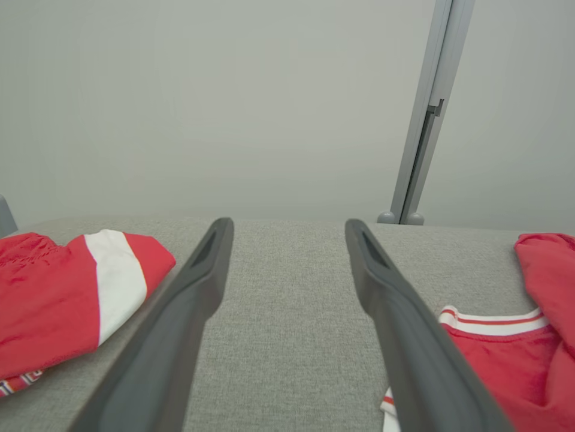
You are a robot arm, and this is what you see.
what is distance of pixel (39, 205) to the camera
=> roughly 0.724m
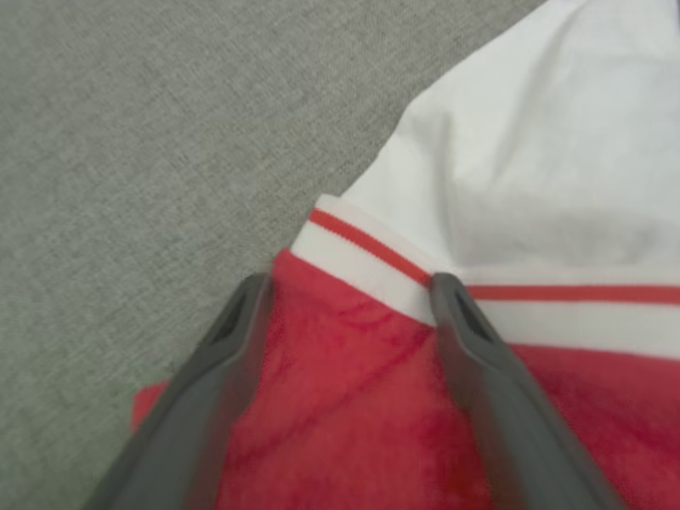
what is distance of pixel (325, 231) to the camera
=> roughly 0.101m
